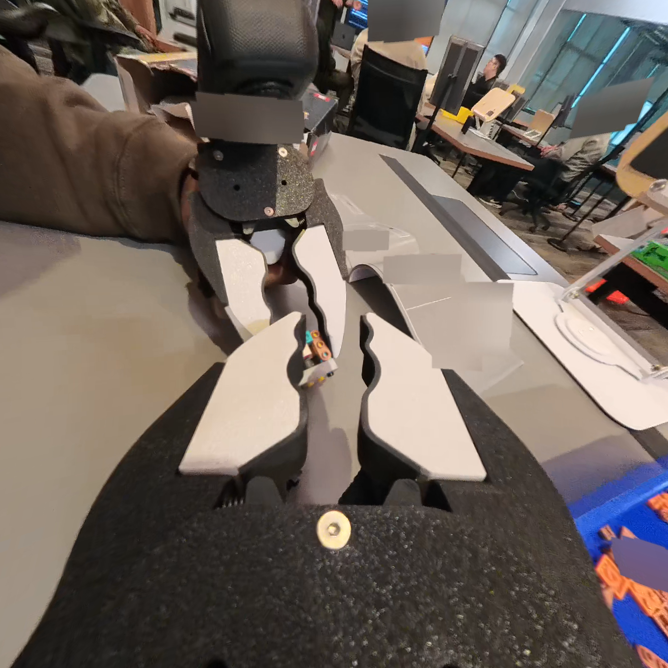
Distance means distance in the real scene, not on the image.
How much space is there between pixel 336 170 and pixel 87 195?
412 mm

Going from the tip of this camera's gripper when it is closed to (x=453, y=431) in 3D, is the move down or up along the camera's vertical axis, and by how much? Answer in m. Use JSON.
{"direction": "down", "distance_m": 0.034}

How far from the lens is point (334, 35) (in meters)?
3.440

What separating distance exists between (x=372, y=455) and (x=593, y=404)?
34.1 cm

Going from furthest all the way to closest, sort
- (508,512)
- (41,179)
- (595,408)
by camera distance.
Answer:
(595,408) > (41,179) > (508,512)

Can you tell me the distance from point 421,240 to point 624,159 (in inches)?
10.32

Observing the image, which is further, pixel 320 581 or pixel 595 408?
pixel 595 408

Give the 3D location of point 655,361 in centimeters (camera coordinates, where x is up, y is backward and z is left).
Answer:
(-3.8, -38.3, -44.0)

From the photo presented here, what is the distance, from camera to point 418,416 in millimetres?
77

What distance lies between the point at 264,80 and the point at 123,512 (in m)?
0.147

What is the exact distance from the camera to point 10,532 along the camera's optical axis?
0.124 meters

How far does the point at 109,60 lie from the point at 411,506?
219.4 centimetres

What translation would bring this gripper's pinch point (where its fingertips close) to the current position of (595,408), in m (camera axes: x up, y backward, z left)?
(-0.085, -0.143, -0.268)

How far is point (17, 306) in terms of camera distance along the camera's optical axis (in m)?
0.191

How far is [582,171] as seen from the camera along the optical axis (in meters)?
2.893

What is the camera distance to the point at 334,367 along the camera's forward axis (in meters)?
0.191

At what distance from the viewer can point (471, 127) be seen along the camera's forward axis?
266.8 cm

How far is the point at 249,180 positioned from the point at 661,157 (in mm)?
480

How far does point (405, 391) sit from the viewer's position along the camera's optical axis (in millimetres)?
85

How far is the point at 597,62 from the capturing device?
194.10 inches

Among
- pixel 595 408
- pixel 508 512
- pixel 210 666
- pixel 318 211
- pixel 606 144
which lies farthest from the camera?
pixel 606 144

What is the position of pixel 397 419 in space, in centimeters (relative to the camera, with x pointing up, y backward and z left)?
(-2.3, -7.6, -1.7)

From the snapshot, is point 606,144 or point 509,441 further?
point 606,144

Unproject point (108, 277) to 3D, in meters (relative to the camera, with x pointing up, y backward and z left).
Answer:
(0.046, -0.227, 0.183)

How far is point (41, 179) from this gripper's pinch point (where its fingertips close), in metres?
0.267

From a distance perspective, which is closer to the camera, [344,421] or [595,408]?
[344,421]

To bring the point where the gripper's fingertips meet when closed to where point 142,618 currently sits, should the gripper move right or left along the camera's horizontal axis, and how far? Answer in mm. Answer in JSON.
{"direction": "left", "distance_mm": 27}
